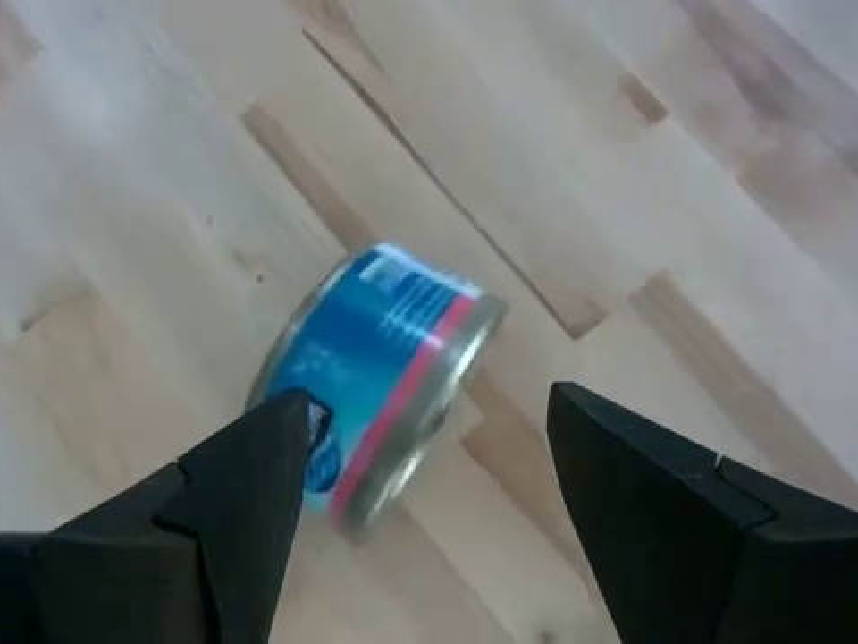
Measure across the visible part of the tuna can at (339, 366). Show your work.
Real span ≈ 4.5 cm
Edges: (282, 334), (439, 424)
Span in the image = √((439 - 282)² + (424 - 334)²) = 181 px
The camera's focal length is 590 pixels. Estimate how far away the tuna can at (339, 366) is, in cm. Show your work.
Depth = focal length · real span / span in the image = 590 · 4.5 / 181 = 14.7 cm
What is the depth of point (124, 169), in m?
0.238
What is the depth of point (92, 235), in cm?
23.6
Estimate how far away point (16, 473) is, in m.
0.227
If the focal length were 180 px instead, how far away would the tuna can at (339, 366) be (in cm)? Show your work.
Depth = focal length · real span / span in the image = 180 · 4.5 / 181 = 4.5 cm
